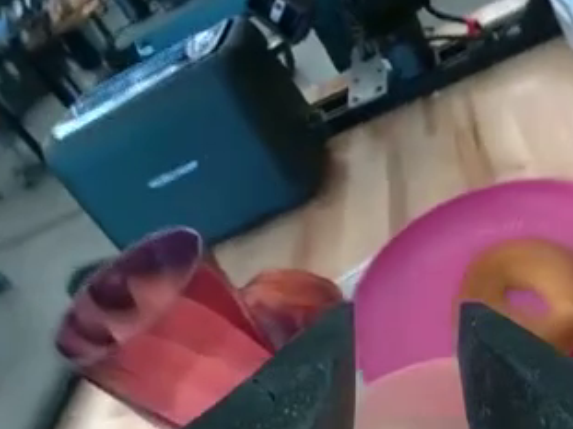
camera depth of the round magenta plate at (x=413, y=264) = 0.437 metres
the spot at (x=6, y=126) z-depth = 4.961 metres
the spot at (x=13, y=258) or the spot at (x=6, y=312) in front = the spot at (x=6, y=312)
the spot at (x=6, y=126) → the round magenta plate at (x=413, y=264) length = 5.118 metres
